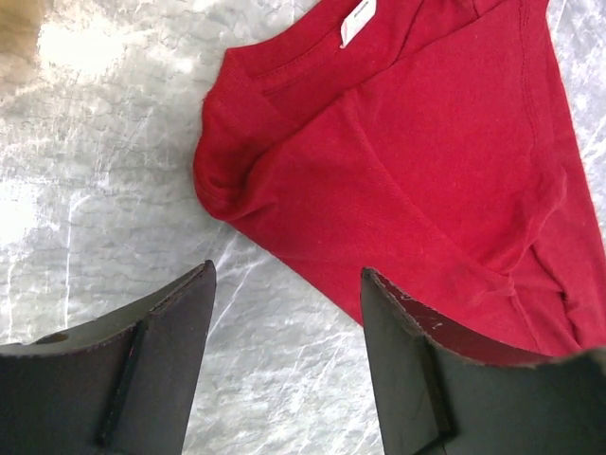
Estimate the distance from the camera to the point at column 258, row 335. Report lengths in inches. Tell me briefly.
Maybe 9.7 inches.
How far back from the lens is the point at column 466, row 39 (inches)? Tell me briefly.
Looks like 9.7 inches.
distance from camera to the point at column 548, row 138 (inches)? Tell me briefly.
Maybe 12.5 inches.
